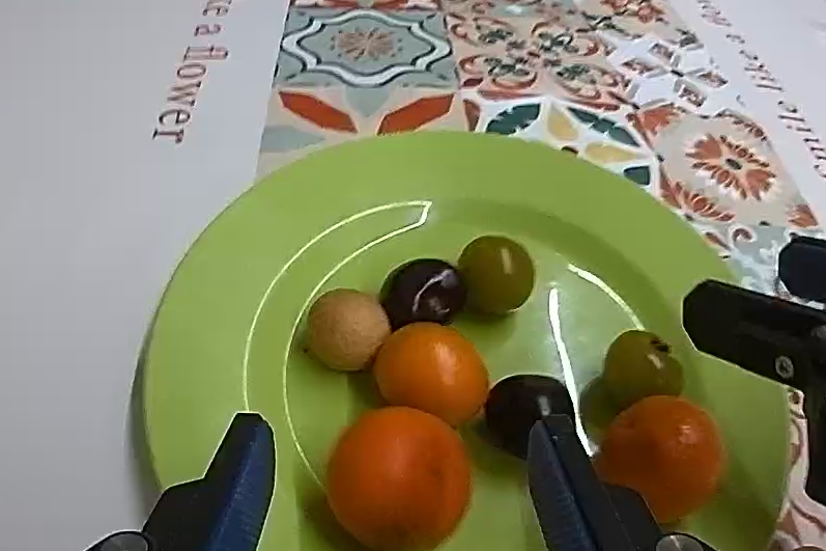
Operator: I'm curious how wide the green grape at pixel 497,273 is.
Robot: About 0.025m
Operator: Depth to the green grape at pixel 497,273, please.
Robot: About 0.216m
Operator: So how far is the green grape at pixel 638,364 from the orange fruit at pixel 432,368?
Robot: About 0.069m
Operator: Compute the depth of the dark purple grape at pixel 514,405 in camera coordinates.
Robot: About 0.184m
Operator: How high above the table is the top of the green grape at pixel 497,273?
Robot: About 0.030m
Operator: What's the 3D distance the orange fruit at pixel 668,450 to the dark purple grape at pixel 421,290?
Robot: About 0.092m
